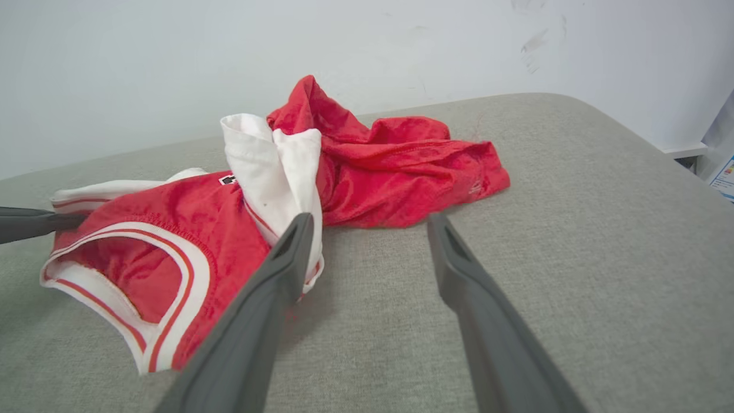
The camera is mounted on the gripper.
(1) As seen in the photo, which lies farther from the camera: the point at 381,229 or the pale wall near 169,55?
Solution: pale wall near 169,55
(2) Depth to the point at 474,159, please. I need it in mm.
Solution: 247
(3) How far off is the point at 544,141 from whoever took this picture in mm?
Solution: 306
(4) Roughly how far is the pale wall near 169,55 from the point at 474,159 in the actual scene in mm?
Solution: 558
(5) need distance the point at 665,352 to the point at 381,229
I need it in mm.
Solution: 187
